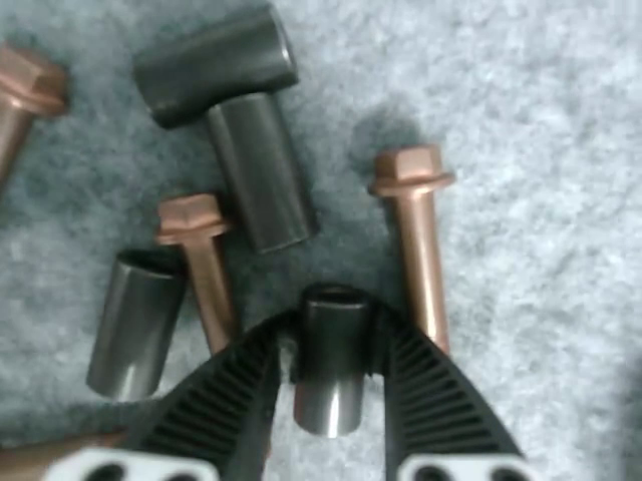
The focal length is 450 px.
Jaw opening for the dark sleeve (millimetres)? About 17 mm
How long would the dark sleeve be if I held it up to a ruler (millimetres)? About 36 mm
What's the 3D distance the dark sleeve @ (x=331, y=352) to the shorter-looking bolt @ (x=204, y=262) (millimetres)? About 37 mm
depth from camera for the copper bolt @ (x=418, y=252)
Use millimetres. About 106 mm
